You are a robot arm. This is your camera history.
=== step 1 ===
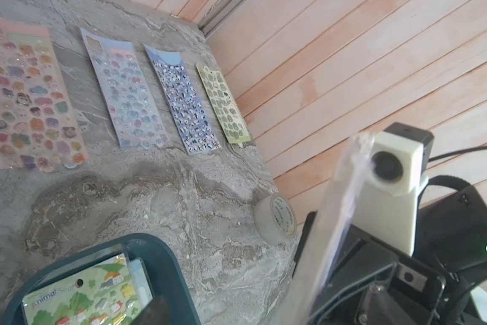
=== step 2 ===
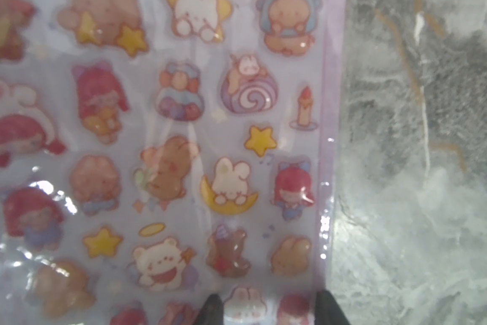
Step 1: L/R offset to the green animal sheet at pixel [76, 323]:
Left: 19.1 cm.
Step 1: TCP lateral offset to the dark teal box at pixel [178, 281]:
Left: 10.6 cm.
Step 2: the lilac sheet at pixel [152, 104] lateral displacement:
Left: 3.1 cm.
